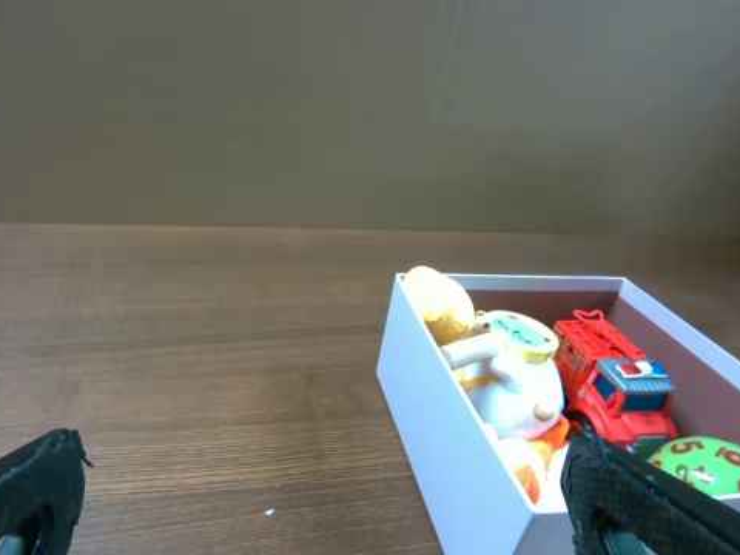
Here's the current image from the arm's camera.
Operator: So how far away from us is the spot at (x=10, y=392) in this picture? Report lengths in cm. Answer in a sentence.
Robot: The spot at (x=10, y=392) is at a depth of 31.5 centimeters.
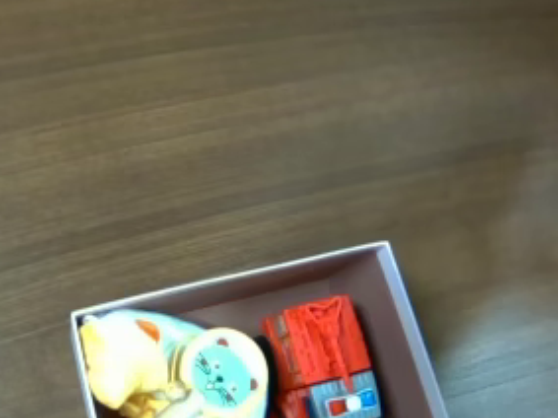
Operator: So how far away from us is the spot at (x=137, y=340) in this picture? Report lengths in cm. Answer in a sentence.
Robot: The spot at (x=137, y=340) is at a depth of 31.7 centimeters.
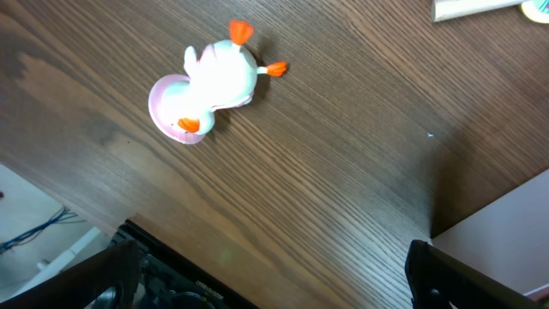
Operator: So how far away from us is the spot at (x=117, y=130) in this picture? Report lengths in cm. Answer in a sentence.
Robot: The spot at (x=117, y=130) is at a depth of 32.1 centimeters.
